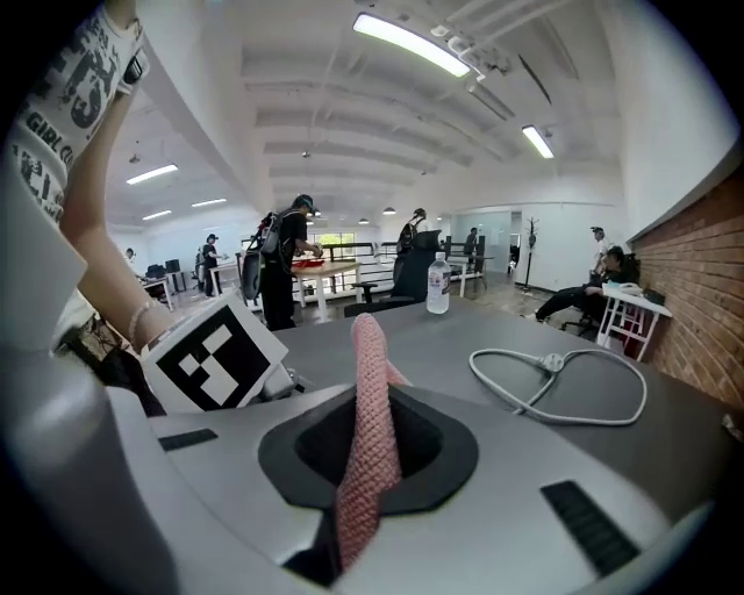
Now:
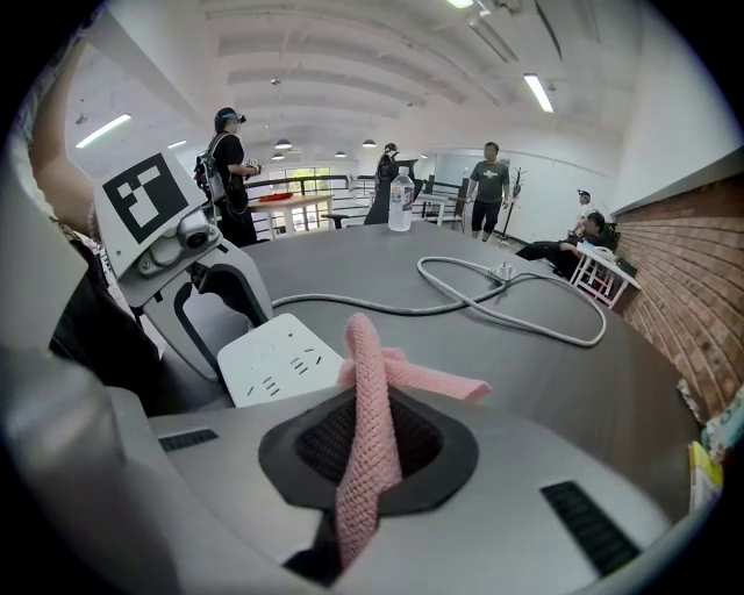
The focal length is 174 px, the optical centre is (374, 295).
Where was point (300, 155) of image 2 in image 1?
[327, 221]
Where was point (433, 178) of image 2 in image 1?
[450, 239]
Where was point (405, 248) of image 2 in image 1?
[448, 335]
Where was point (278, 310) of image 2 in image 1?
hidden
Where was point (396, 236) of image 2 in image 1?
[438, 321]
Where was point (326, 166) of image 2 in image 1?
[350, 232]
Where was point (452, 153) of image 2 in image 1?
[466, 213]
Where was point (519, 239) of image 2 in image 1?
[542, 288]
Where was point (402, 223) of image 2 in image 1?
[441, 306]
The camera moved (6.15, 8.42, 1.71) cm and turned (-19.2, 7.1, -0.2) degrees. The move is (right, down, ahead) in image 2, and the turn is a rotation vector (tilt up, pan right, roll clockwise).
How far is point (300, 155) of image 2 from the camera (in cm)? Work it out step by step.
Same point in image 1: (327, 221)
Lens distortion: too large to triangulate
Depth: about 403.8 cm
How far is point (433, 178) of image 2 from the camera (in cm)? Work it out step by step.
Same point in image 1: (450, 239)
Lens distortion: too large to triangulate
Depth: about 485.9 cm
